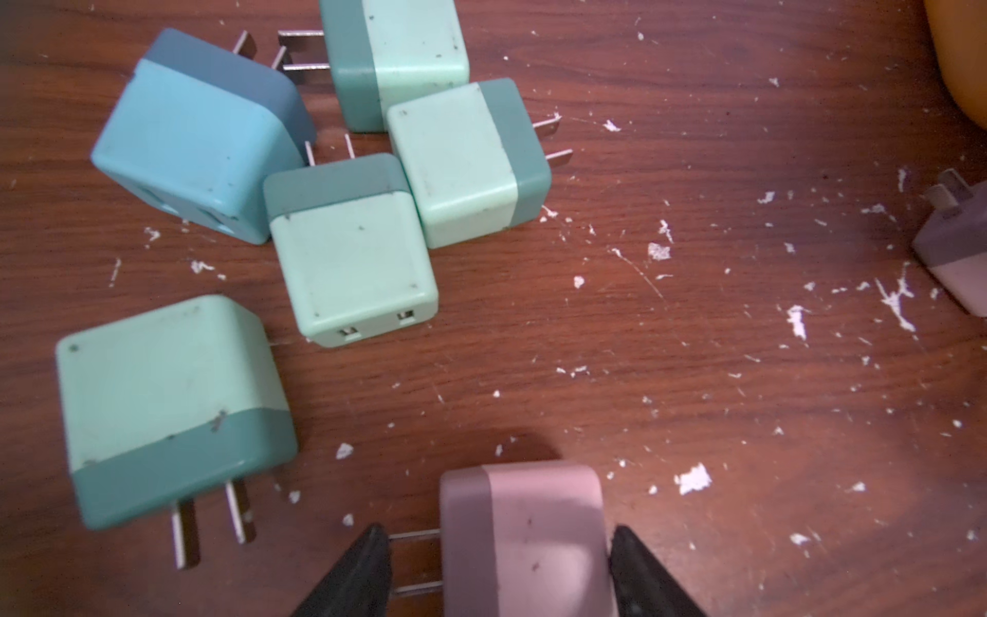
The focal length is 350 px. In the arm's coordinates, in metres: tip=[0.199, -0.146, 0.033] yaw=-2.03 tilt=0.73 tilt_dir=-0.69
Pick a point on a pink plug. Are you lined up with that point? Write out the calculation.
Pink plug: pixel (528, 523)
Going straight down, the gripper lands at: (494, 532)
Gap right in the image ~ 0.007 m
Gap up in the image ~ 0.004 m
Image right, in the arm's axes = (cos(yaw), sin(yaw)) = (cos(-2.03), sin(-2.03)) = (-0.443, -0.896)
Image up, in the arm's axes = (-sin(yaw), cos(yaw)) = (0.896, -0.443)
Move = gap right * image right + gap up * image up = 0.007 * (-0.443, -0.896) + 0.004 * (0.896, -0.443) = (0.000, -0.008) m
Goal = tip + move = (0.199, -0.146) + (0.000, -0.008) = (0.199, -0.154) m
Distance to move = sqrt(0.000**2 + (-0.008)**2) = 0.008 m
Lined up (within 0.02 m)? 0.008 < 0.02, so yes
